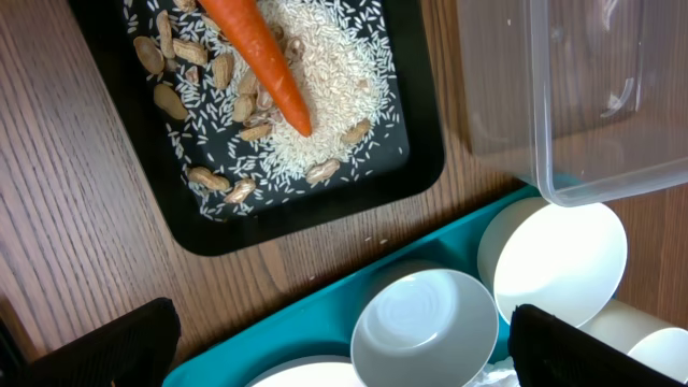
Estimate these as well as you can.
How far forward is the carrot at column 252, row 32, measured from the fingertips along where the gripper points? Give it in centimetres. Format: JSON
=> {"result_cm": 15.2}
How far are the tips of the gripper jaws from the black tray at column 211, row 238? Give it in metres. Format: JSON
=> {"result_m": 0.175}
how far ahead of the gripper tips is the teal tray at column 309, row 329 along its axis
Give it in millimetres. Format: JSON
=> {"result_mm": 146}
